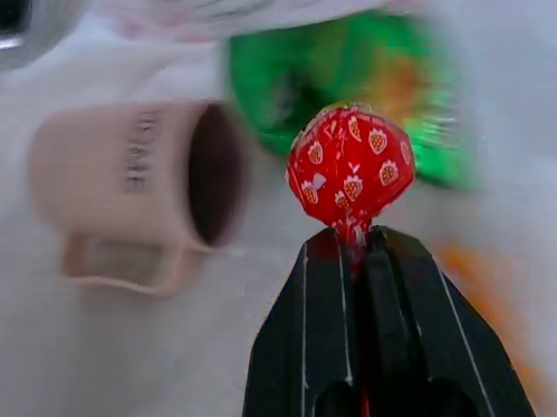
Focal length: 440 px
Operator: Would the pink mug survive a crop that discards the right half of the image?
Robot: Yes
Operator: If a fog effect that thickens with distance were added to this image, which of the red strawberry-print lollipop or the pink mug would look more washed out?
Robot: The pink mug
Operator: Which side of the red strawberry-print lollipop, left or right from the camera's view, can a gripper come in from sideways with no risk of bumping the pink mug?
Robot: Right
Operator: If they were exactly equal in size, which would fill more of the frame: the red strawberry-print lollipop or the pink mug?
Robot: The red strawberry-print lollipop
